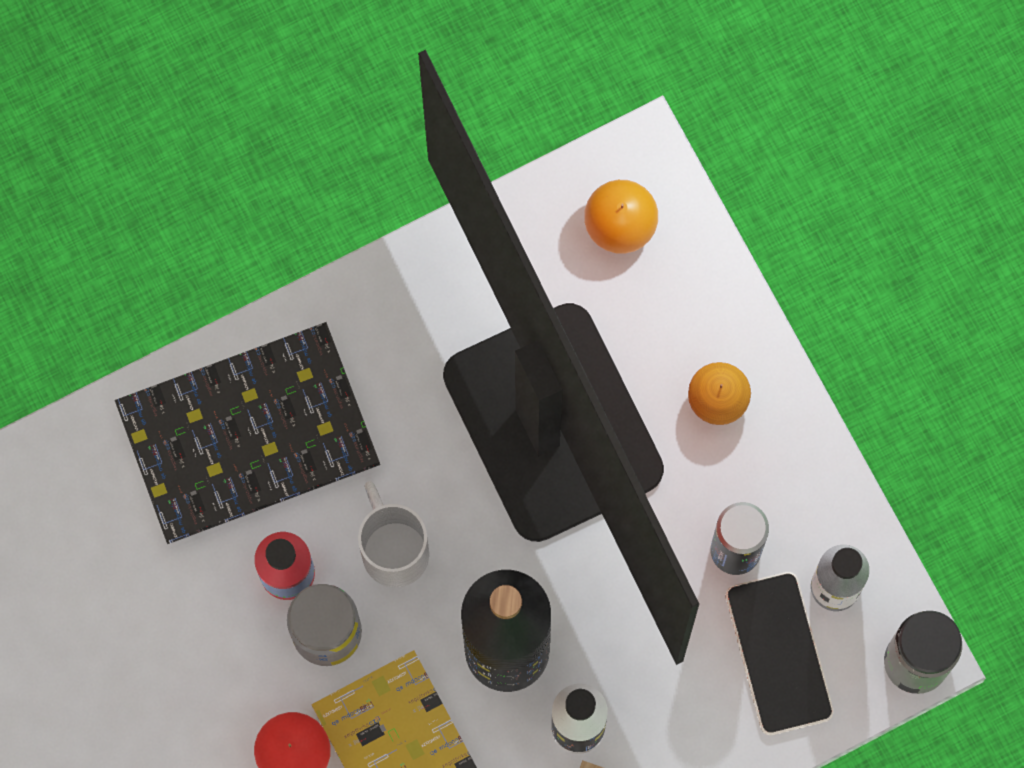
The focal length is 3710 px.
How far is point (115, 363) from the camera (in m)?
4.55
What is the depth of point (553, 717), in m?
3.69
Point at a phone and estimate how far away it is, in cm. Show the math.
Location: (779, 653)
Edge pixels: (759, 579), (799, 728)
Size in pixels = sqrt((799 - 759)**2 + (728 - 579)**2) = 154 px
True size ~ 16.0 cm
Distance = focal length * true size / size in pixels = 3710 * 16.0 / 154 = 385.5 cm
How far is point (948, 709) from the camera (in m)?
4.45
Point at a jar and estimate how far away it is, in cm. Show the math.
Location: (923, 652)
Edge pixels: (895, 633), (951, 670)
Size in pixels = sqrt((951 - 895)**2 + (670 - 633)**2) = 67 px
True size ~ 6.6 cm
Distance = focal length * true size / size in pixels = 3710 * 6.6 / 67 = 365.5 cm
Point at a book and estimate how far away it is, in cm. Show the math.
Location: (247, 432)
Edge pixels: (141, 472), (353, 393)
Size in pixels = sqrt((353 - 141)**2 + (472 - 393)**2) = 226 px
True size ~ 23.5 cm
Distance = focal length * true size / size in pixels = 3710 * 23.5 / 226 = 385.8 cm
